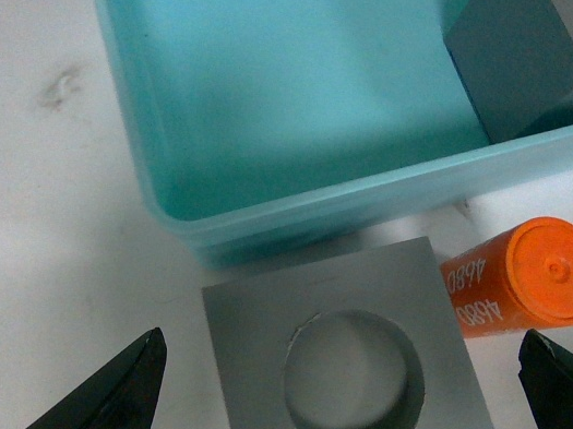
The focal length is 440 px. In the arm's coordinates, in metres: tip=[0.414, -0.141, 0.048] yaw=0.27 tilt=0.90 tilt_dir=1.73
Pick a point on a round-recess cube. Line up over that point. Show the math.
Round-recess cube: at (350, 383)
Going straight down, the gripper lands at: (296, 357)
Offset right in the picture ≈ 0.019 m
Offset up in the picture ≈ -0.008 m
Picture right, in the arm's axes = (cos(yaw), sin(yaw)) = (cos(0.27), sin(0.27)) = (0.964, 0.267)
Picture up, in the arm's axes = (-sin(yaw), cos(yaw)) = (-0.267, 0.964)
Move = offset right * picture right + offset up * picture up = 0.019 * (0.964, 0.267) + (-0.008) * (-0.267, 0.964) = (0.020, -0.003) m
Target = tip + move = (0.414, -0.141) + (0.020, -0.003) = (0.434, -0.144) m
Distance to move = sqrt(0.020^2 + (-0.003)^2) = 0.02022 m
Already lined up (within 0.02 m)? 0.02022 >= 0.02, so no
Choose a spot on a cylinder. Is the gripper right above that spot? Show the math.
Cylinder: at (529, 278)
Going straight down, the gripper lands at: (296, 357)
Offset right in the picture ≈ 0.091 m
Offset up in the picture ≈ 0.032 m
Picture right, in the arm's axes = (cos(yaw), sin(yaw)) = (cos(0.27), sin(0.27)) = (0.964, 0.267)
Picture up, in the arm's axes = (-sin(yaw), cos(yaw)) = (-0.267, 0.964)
Move = offset right * picture right + offset up * picture up = 0.091 * (0.964, 0.267) + 0.032 * (-0.267, 0.964) = (0.079, 0.055) m
Target = tip + move = (0.414, -0.141) + (0.079, 0.055) = (0.493, -0.086) m
Distance to move = sqrt(0.079^2 + 0.055^2) = 0.096 m
Lined up (within 0.02 m)? 0.096 >= 0.02, so no
